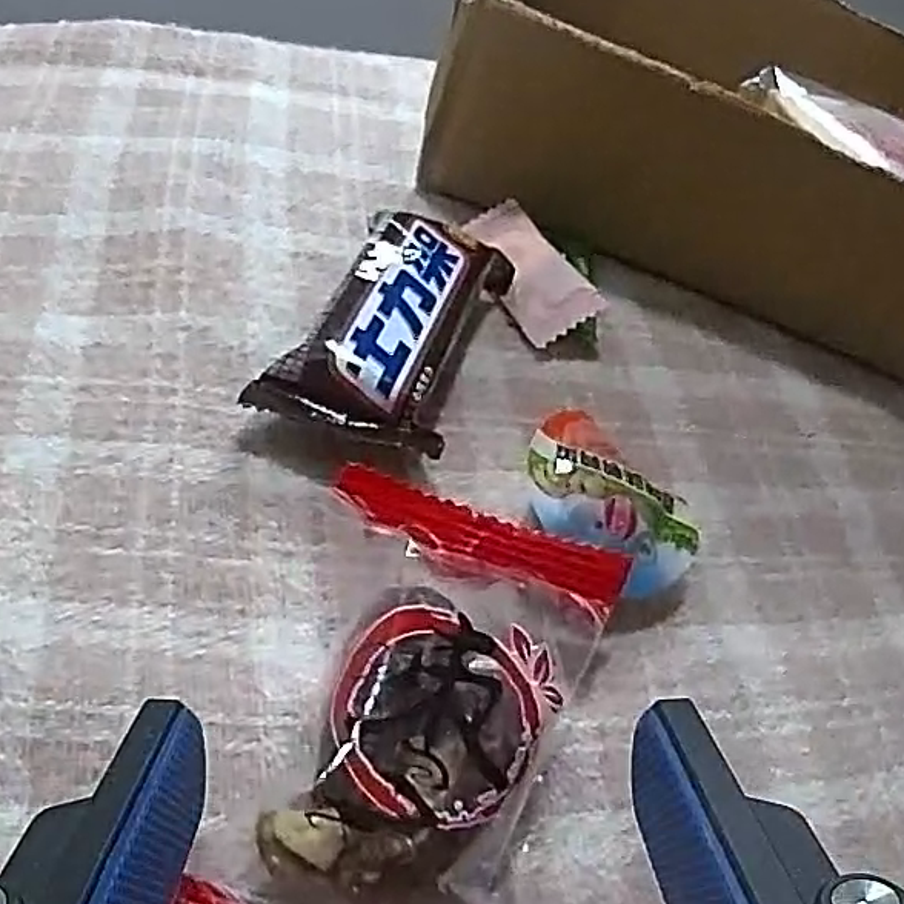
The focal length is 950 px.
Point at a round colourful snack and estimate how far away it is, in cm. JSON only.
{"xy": [586, 497], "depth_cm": 17.9}
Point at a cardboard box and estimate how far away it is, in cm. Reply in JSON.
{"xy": [603, 163], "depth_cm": 24.3}
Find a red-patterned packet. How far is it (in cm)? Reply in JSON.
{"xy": [475, 621], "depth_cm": 14.2}
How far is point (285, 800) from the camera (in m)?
0.144
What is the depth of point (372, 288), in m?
0.203
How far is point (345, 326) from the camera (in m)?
0.194
